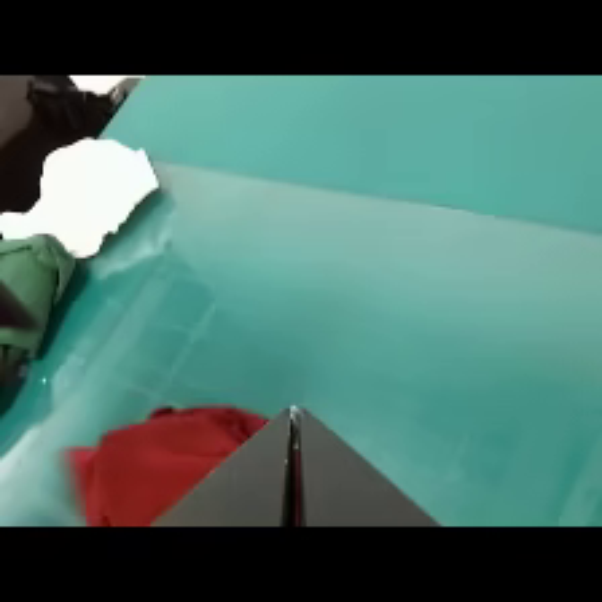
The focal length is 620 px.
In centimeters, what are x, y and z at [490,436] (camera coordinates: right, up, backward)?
(22.3, -10.0, -60.1)

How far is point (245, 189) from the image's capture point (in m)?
0.902

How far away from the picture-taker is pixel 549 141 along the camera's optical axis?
30.01 inches

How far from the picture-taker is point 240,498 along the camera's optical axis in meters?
0.113

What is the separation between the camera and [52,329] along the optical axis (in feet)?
2.911

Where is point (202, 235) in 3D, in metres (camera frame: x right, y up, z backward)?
(-0.084, 0.143, -0.883)

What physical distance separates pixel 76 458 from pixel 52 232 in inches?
15.67

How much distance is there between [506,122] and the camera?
0.801 meters

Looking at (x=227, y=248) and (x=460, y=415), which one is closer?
(x=460, y=415)

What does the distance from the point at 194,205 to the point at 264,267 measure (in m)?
0.183

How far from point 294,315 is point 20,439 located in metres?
0.391

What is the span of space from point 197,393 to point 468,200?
0.408 meters

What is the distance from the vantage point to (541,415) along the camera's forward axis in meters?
0.597

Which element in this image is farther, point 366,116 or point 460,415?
point 366,116

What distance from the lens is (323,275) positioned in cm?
77.2

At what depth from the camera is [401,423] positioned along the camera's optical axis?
2.091 ft

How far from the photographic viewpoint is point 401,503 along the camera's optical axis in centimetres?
11.1

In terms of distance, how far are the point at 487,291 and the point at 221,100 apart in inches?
23.05

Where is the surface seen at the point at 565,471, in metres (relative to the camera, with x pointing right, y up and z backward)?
(0.277, -0.125, -0.563)

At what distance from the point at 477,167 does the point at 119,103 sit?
68.6 cm
